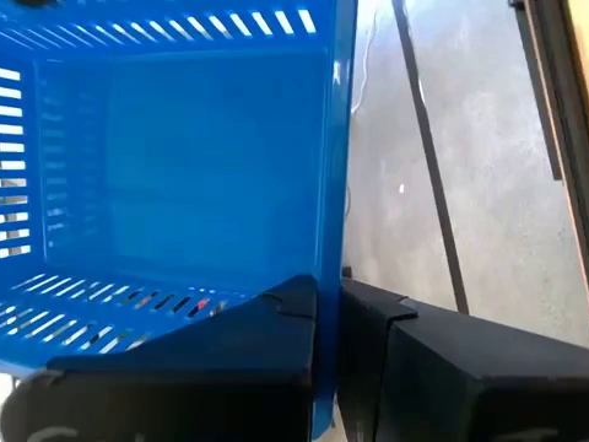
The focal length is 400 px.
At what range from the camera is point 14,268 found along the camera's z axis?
20.3cm

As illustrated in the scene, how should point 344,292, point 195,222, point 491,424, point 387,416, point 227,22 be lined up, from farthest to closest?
1. point 195,222
2. point 227,22
3. point 344,292
4. point 387,416
5. point 491,424

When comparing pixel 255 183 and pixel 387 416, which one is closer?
pixel 387 416

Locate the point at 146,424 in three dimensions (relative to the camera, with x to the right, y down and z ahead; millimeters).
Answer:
(-13, 19, 35)

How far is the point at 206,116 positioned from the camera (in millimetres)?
186

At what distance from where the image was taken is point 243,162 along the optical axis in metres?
0.18

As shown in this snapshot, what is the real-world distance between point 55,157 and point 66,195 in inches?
0.83

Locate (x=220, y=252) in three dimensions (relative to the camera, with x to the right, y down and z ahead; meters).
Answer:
(-0.036, 0.015, 0.193)

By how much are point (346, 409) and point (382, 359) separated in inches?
0.96

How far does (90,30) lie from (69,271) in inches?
4.88

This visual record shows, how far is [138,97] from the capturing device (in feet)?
0.63

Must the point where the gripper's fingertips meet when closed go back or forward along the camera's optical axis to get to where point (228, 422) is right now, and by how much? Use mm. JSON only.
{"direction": "back", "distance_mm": 74}

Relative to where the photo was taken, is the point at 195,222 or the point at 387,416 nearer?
the point at 387,416

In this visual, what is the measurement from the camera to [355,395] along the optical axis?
0.07 meters

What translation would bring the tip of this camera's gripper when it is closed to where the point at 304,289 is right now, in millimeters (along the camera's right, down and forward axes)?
(-5, -6, -24)

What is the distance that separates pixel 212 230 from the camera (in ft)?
0.63

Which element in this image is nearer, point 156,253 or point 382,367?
point 382,367

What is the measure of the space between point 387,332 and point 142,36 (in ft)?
0.56

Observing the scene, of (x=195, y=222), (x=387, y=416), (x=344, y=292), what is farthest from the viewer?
(x=195, y=222)

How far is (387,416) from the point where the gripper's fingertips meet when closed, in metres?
0.05

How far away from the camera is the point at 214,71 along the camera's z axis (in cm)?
18.2

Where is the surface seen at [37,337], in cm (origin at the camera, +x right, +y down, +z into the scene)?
(-10.4, 4.7, 15.5)

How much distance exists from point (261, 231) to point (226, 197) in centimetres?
2.4

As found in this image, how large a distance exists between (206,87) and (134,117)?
1.64 inches

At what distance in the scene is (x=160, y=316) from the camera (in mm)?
171

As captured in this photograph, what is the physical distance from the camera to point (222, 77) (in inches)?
7.14
